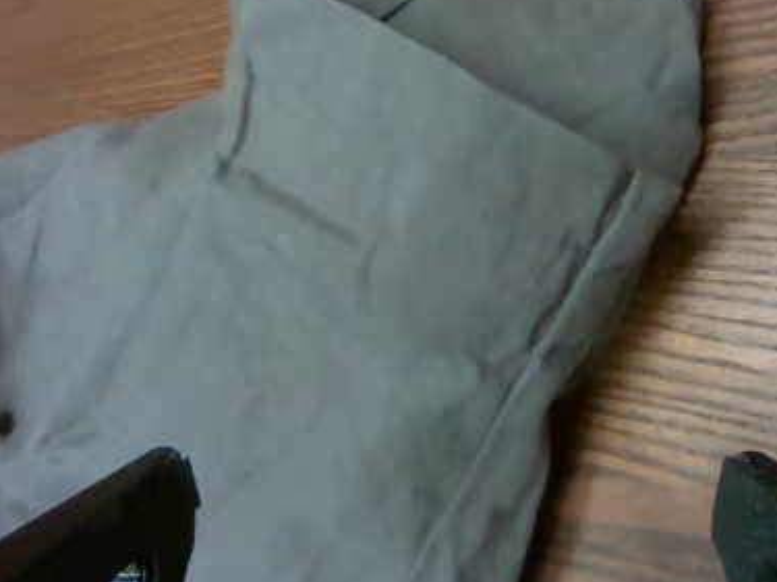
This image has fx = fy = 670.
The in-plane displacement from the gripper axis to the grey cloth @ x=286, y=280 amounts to 54 millimeters to the left and 30 millimeters down.
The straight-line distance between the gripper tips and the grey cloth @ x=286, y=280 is 133 millimeters.
